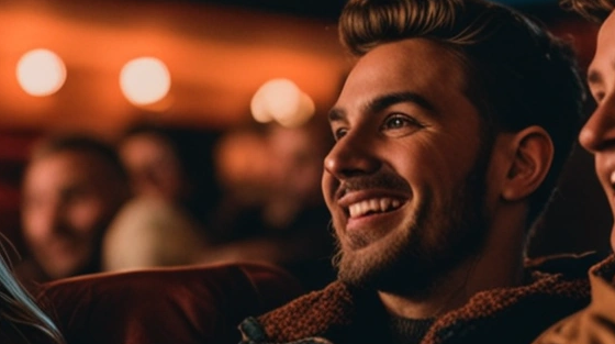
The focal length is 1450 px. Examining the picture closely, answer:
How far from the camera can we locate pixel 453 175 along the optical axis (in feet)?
5.28

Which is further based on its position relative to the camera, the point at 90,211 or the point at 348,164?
the point at 90,211

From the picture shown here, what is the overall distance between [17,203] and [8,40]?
3.12ft

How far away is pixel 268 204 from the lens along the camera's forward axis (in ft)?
14.0

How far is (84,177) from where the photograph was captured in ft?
11.9

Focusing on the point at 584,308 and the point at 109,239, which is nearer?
the point at 584,308

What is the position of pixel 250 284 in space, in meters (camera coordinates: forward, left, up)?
(1.87, 0.07, -0.14)

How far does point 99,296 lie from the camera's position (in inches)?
73.4

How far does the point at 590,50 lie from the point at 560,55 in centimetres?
443

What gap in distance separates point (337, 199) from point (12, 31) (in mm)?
5801

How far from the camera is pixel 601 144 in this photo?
1.36 m

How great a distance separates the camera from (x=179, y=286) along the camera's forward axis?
185cm

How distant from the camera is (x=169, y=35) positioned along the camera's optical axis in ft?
24.9

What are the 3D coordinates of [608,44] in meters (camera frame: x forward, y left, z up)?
(1.39, -0.28, 0.12)

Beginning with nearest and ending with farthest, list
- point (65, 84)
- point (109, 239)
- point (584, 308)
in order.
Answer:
point (584, 308) < point (109, 239) < point (65, 84)

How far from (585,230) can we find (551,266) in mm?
343

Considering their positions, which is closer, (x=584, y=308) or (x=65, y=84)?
(x=584, y=308)

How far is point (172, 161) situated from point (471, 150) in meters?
3.06

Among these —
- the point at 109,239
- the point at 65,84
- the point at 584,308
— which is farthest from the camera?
the point at 65,84

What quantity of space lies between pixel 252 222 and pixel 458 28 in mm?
2565

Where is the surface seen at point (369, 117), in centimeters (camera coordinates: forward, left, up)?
(164, -7, 6)

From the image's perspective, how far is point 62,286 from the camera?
193cm

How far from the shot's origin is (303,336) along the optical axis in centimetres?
157
